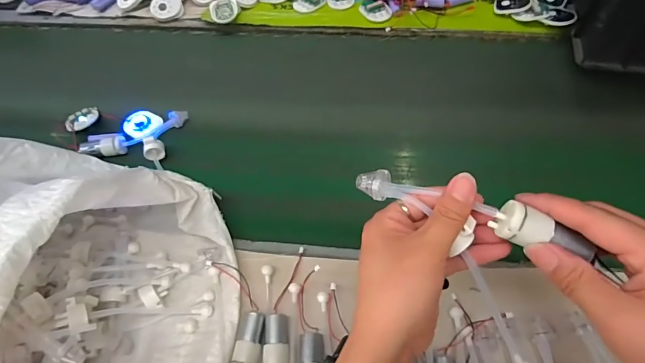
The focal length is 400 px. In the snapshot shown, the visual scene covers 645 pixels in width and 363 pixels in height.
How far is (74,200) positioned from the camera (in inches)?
13.30

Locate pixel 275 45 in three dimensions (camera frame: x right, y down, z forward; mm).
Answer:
(-84, -243, 713)

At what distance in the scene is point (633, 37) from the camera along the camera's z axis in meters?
0.552

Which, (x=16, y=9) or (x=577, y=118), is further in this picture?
(x=16, y=9)

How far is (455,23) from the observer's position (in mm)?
695

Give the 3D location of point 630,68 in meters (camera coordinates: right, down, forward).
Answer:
(0.457, -0.168, 0.592)

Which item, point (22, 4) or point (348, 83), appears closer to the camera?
point (348, 83)

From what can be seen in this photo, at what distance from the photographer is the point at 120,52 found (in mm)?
747

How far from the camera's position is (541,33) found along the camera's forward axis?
0.681 m

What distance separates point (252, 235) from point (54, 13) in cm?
61.1

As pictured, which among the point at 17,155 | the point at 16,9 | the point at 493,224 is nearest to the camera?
the point at 493,224

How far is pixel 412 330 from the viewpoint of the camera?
0.259 metres

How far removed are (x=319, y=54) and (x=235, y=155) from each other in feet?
0.781

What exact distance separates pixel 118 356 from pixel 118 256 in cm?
11.1

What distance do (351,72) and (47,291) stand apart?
53.9cm

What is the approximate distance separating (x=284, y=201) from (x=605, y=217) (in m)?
0.476

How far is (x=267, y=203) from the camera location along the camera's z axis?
0.642 m

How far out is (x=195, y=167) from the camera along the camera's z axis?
60.0 centimetres

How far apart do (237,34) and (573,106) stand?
563 mm

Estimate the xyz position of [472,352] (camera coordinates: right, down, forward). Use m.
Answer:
(0.149, 0.169, 0.395)

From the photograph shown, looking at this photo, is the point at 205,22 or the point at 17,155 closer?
the point at 17,155

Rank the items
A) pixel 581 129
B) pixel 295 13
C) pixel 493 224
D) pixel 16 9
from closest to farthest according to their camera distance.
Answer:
pixel 493 224, pixel 581 129, pixel 295 13, pixel 16 9

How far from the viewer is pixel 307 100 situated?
0.693 metres
